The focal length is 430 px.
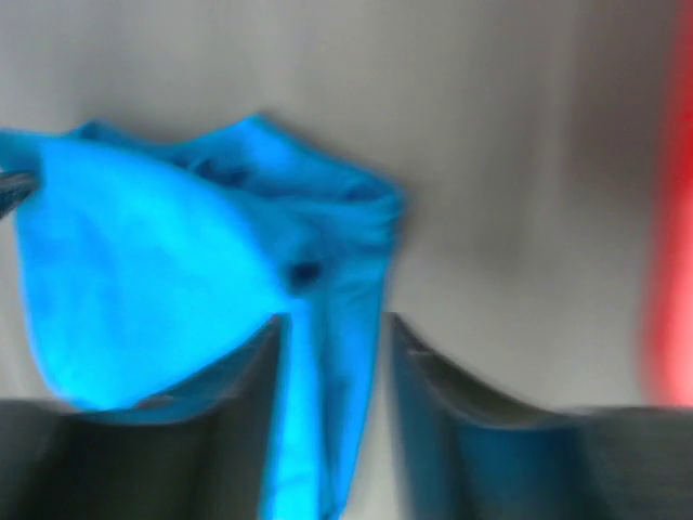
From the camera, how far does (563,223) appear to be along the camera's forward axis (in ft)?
0.476

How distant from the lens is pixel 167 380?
0.803 ft

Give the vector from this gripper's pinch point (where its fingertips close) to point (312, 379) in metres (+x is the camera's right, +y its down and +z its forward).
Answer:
(-0.011, 0.031, 0.038)

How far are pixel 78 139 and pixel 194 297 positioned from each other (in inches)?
4.31

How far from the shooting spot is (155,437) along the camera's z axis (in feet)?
0.137

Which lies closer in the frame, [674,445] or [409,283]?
[674,445]

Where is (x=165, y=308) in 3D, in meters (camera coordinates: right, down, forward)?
(-0.096, 0.024, 0.224)

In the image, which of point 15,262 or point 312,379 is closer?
point 312,379

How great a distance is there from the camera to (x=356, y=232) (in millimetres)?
168

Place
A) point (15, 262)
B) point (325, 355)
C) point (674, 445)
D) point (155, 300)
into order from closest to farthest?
point (674, 445) → point (325, 355) → point (155, 300) → point (15, 262)

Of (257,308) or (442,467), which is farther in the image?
(257,308)

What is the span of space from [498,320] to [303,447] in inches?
4.29

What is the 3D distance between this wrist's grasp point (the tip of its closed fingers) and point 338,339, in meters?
0.036

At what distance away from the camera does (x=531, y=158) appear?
0.144 m

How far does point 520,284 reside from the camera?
0.520 ft

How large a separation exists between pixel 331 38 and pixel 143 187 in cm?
10.9

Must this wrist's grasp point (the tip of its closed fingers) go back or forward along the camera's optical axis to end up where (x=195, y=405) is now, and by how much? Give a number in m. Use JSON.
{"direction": "back", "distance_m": 0.078}

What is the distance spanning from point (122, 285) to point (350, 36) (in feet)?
0.571

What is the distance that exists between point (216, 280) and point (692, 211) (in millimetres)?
182

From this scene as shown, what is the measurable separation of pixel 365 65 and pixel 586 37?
0.074 meters

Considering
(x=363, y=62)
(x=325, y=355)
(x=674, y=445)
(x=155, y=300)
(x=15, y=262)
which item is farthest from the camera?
(x=15, y=262)

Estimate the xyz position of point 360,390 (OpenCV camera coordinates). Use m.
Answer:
(0.006, 0.058, 0.194)

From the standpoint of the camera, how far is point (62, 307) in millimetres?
253

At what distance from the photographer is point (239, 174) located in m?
0.189

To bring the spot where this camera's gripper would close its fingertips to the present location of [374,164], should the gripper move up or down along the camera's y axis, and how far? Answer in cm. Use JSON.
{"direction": "up", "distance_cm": 6.0}

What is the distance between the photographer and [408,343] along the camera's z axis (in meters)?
0.110

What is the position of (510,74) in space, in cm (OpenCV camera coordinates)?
(5.4, -6.3, 13.9)
